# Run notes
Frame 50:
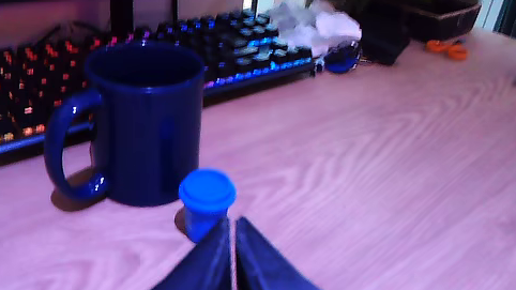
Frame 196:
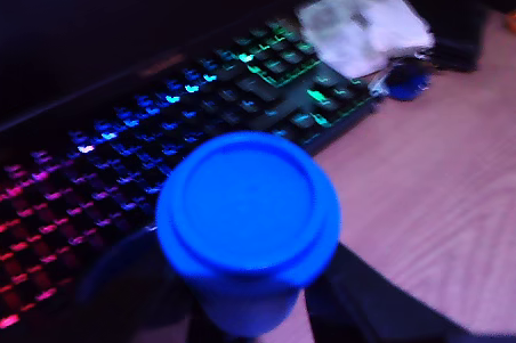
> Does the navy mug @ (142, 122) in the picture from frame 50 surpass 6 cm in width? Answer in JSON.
{"value": true}
